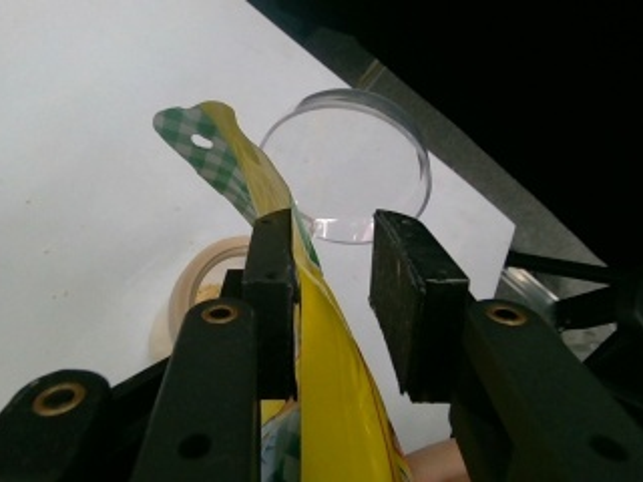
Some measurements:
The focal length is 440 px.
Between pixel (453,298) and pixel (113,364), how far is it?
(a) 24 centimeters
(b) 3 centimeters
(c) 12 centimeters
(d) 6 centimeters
a
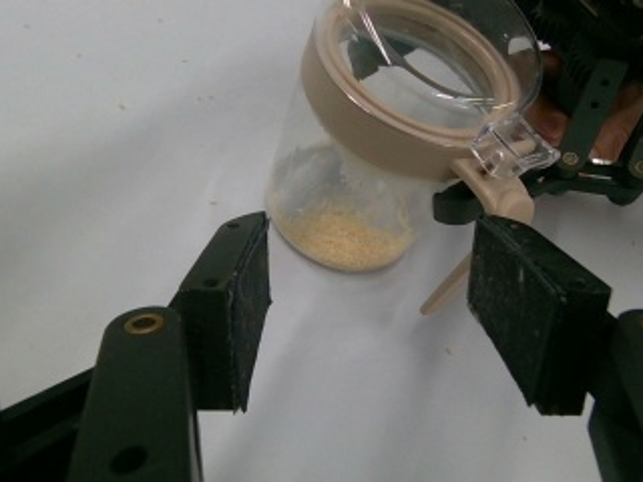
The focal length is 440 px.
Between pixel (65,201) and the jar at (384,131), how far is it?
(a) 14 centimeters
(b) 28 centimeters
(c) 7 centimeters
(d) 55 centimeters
a
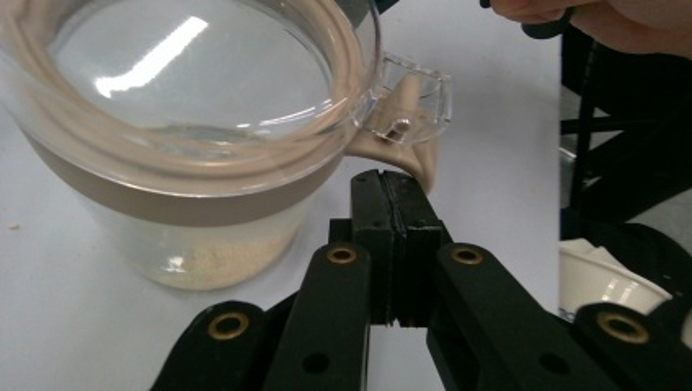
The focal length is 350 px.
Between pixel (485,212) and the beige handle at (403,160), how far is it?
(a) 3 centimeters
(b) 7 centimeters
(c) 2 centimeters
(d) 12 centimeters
d
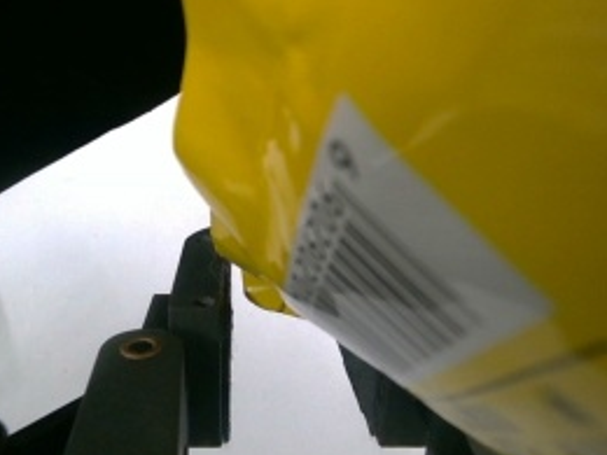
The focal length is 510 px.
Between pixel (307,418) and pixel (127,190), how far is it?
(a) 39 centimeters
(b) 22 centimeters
b
